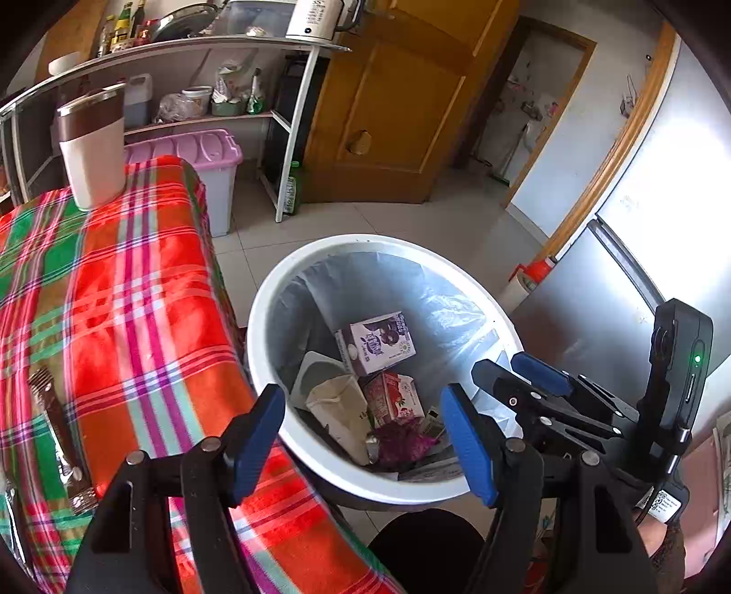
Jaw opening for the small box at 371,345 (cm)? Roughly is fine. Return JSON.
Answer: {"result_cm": 5}
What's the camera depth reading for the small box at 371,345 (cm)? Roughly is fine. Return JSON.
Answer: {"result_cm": 28}
